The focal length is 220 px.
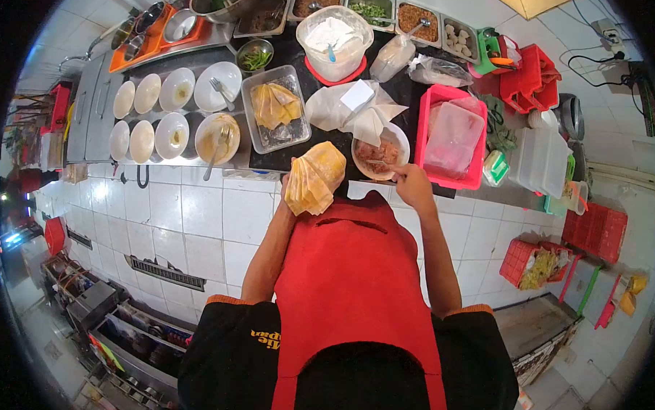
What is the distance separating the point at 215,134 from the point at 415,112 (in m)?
0.644

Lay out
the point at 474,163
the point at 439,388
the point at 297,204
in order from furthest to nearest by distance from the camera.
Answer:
the point at 474,163 > the point at 297,204 > the point at 439,388

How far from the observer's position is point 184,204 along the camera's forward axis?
1.574 meters

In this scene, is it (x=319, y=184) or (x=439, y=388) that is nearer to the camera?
(x=439, y=388)

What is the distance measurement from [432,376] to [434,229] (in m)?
0.310

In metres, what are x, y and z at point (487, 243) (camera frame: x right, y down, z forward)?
(1.507, 0.357, 1.689)

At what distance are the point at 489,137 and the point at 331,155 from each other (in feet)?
2.068

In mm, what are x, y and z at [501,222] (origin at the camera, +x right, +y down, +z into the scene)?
(1693, 166, 1684)

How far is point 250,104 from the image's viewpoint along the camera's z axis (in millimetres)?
612

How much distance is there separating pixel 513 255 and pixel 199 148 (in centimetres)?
257.3

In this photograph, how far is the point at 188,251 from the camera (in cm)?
164.3

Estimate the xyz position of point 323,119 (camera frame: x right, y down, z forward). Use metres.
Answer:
(-0.014, -0.252, 0.625)

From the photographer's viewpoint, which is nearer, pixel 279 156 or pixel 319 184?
pixel 319 184

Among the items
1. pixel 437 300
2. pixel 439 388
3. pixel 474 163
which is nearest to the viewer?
pixel 439 388

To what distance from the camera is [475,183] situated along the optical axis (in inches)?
23.24

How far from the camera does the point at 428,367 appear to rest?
0.605ft

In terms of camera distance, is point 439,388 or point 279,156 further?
point 279,156

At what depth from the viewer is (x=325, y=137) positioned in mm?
641

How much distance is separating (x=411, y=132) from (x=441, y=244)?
15.22 inches

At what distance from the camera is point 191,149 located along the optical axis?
2.100ft

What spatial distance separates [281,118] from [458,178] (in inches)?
24.24

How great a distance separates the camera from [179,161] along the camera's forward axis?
61.6 centimetres

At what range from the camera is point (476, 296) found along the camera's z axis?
1727mm
